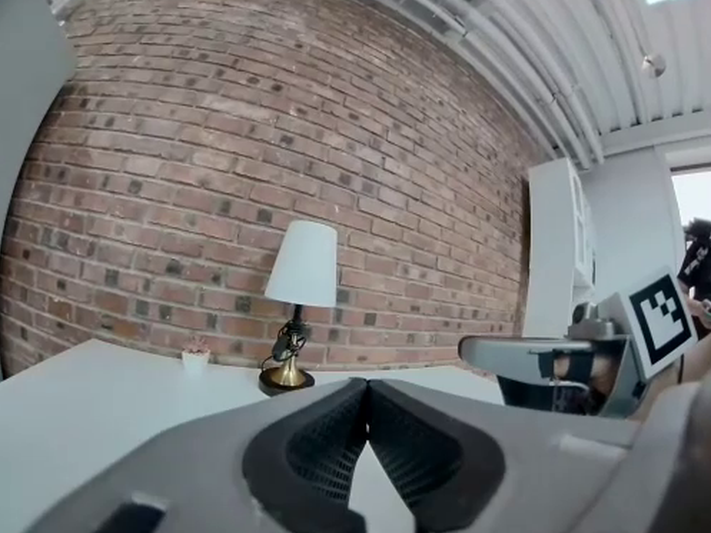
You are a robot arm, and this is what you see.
**Any idea how wide the shade is?**
around 12.2 cm

**distance from camera to the shade?**
around 41.9 cm

